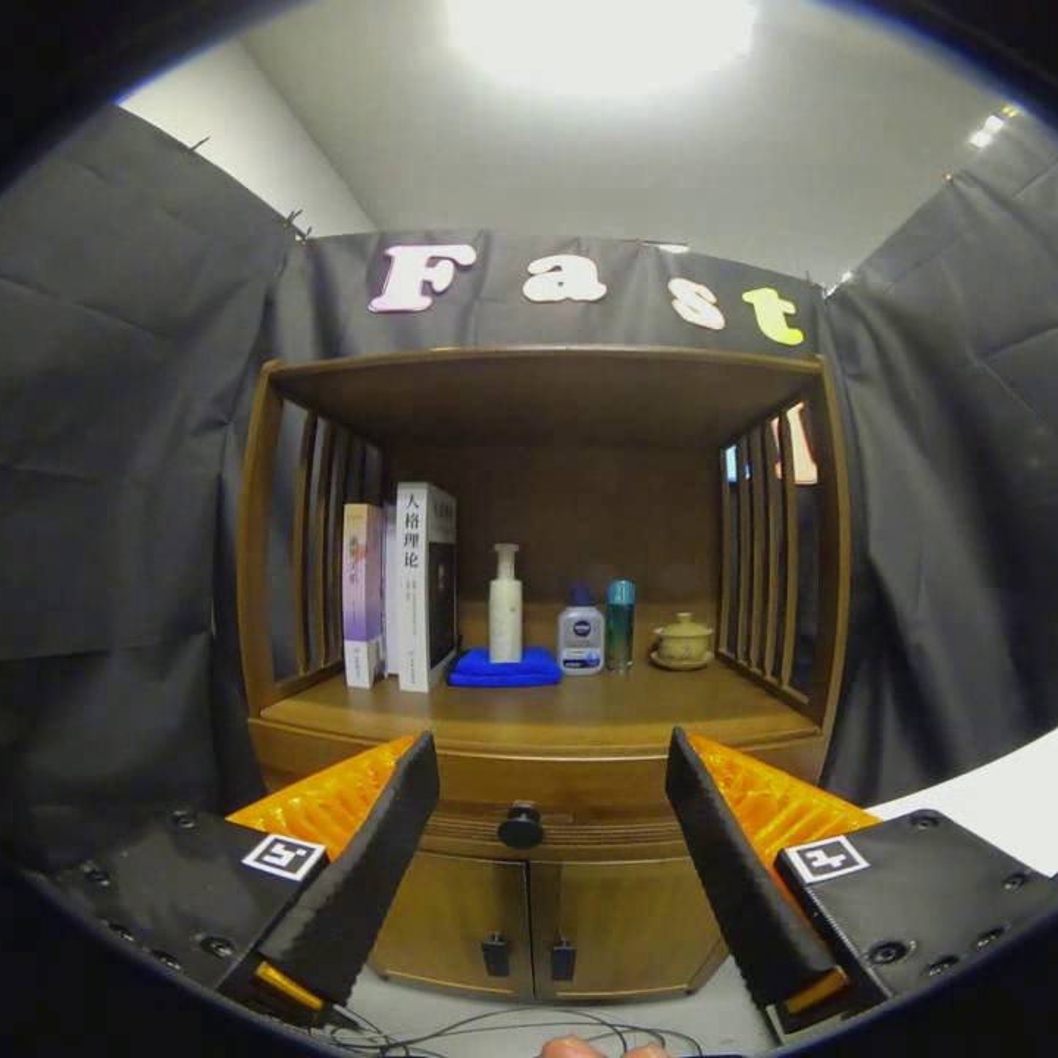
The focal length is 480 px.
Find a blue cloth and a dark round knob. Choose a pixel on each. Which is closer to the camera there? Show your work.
Blue cloth: pixel (537, 670), depth ≈ 55.9 cm
Dark round knob: pixel (517, 832), depth ≈ 33.4 cm
Depths: 33.4 < 55.9
Answer: dark round knob
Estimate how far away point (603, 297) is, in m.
1.425
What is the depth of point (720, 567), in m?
0.716
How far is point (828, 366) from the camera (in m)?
0.398
